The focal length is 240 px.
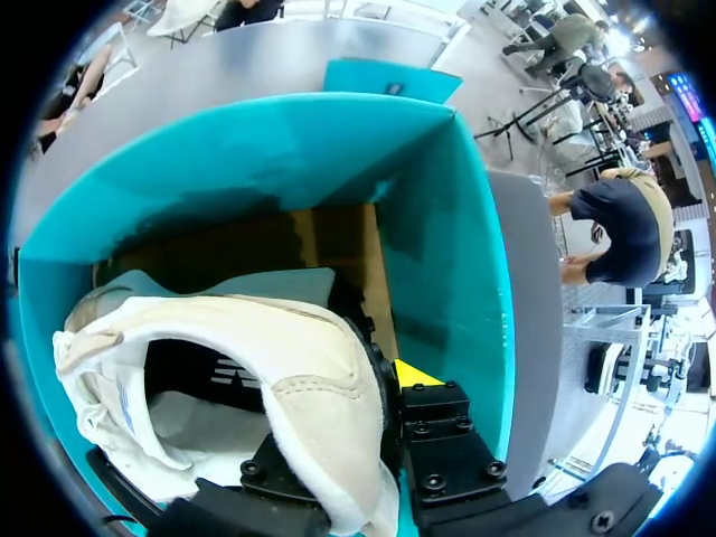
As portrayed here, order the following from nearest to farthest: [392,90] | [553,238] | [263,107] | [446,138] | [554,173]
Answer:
[263,107], [446,138], [553,238], [392,90], [554,173]

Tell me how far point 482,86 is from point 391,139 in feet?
7.23

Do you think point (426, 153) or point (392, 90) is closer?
point (426, 153)

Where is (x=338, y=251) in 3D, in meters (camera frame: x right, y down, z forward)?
(-0.031, -0.021, 0.205)

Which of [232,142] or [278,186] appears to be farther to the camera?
[278,186]

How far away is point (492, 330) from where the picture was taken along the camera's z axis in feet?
0.32

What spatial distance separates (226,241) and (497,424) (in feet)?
0.79

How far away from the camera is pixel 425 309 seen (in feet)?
0.51

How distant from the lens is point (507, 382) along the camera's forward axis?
0.295 feet

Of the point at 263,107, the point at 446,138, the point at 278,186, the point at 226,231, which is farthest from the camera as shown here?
the point at 226,231

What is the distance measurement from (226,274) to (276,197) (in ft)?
0.27

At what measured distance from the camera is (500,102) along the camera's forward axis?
1.42 meters

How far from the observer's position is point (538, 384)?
0.29 meters

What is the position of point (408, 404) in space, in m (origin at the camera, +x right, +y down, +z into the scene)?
(0.012, 0.045, 0.073)

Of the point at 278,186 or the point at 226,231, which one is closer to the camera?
the point at 278,186

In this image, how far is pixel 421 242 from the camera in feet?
0.48

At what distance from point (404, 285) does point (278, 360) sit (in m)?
0.13

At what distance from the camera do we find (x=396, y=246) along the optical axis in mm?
183

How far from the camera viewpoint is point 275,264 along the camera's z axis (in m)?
0.19

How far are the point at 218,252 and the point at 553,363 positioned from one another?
502mm

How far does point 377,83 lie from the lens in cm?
51.9

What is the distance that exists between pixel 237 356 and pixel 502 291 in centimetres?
10.2

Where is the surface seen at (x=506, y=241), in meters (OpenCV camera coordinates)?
(0.176, -0.046, 0.278)
